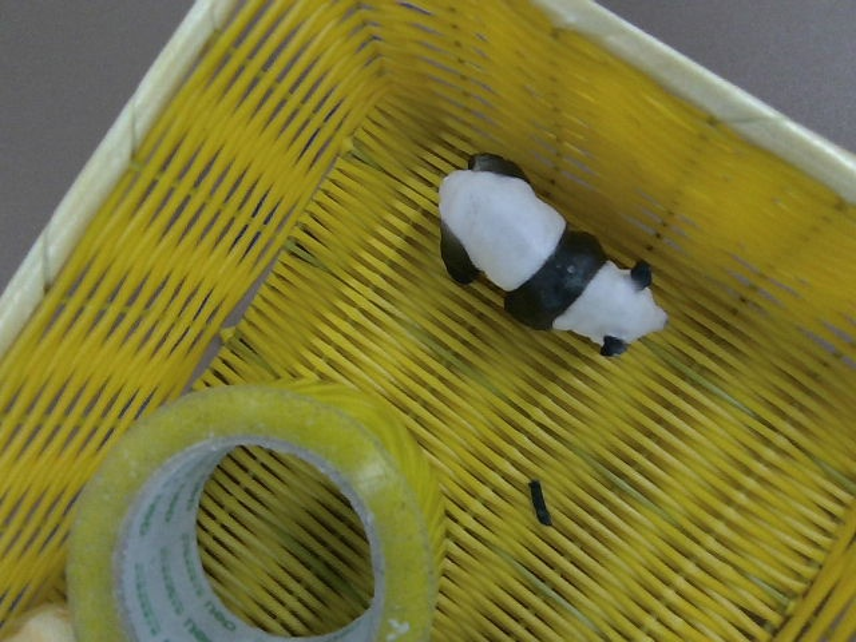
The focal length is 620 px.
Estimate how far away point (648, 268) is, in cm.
18.6
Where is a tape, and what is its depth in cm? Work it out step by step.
Location: (138, 582)
Opposite edges: (78, 512), (442, 512)
Size in the image = 442 − 78 = 364 px
Actual size ≈ 11.6 cm
Depth = focal length × actual size / size in the image = 620 × 11.6 / 364 = 19.8 cm
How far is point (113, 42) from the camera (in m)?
0.256
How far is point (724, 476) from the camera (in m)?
0.216
